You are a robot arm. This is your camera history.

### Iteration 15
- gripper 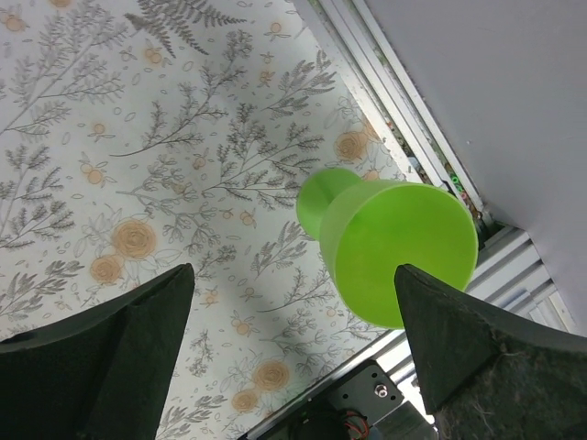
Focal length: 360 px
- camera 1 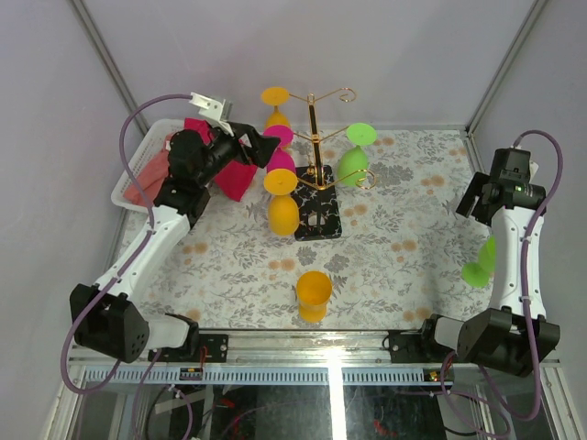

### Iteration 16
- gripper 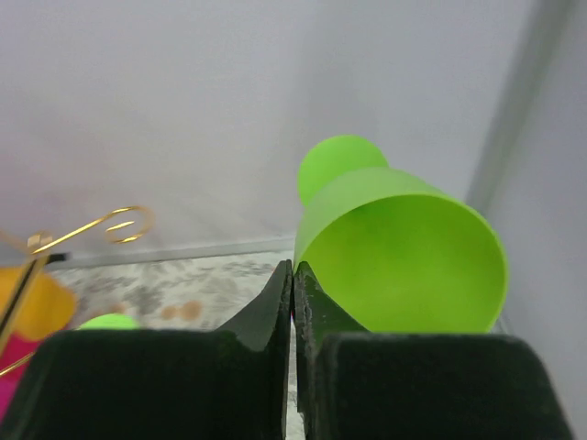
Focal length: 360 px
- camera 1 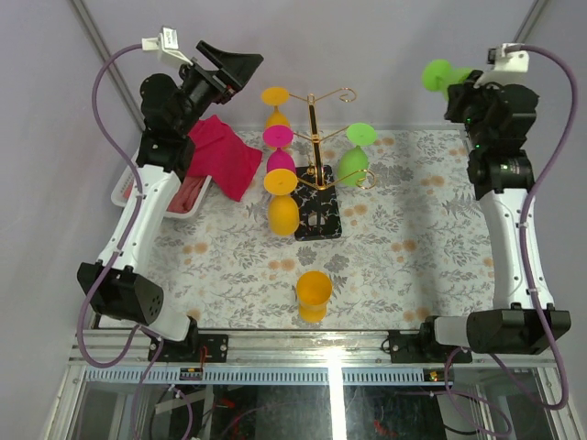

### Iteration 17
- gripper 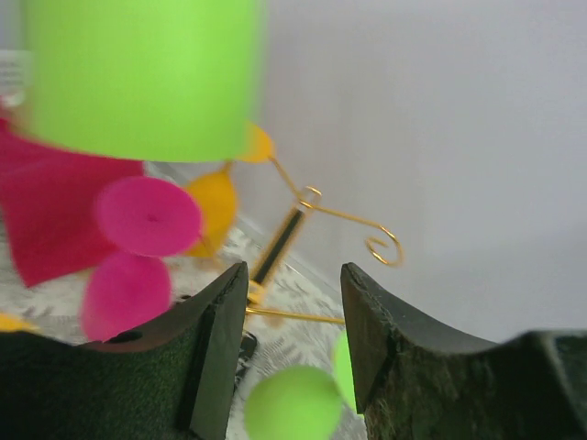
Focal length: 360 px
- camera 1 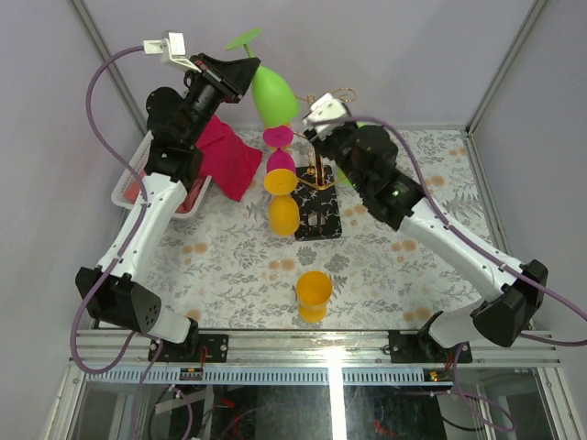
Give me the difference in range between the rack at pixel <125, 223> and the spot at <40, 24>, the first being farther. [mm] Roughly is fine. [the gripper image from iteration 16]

273mm.

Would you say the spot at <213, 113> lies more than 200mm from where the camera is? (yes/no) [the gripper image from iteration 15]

Yes.

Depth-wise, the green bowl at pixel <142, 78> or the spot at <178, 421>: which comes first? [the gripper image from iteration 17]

The spot at <178, 421>.

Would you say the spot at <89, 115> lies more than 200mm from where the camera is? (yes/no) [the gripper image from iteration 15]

Yes.

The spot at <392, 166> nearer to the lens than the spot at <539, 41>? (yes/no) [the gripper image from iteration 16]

No.

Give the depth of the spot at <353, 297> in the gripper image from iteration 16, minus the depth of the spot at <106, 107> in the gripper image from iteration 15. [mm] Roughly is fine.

-125mm.

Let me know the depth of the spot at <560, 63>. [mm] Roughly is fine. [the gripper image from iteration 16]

403mm.

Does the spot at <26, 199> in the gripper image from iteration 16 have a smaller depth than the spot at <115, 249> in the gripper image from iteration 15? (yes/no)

No.

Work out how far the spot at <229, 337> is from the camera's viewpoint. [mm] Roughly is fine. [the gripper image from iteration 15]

372mm.

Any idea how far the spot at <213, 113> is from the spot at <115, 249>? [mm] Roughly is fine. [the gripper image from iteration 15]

157mm.

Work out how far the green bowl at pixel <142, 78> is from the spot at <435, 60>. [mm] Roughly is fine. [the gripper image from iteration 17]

423mm.

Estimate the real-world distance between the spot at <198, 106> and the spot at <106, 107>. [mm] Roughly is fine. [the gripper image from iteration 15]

78mm.

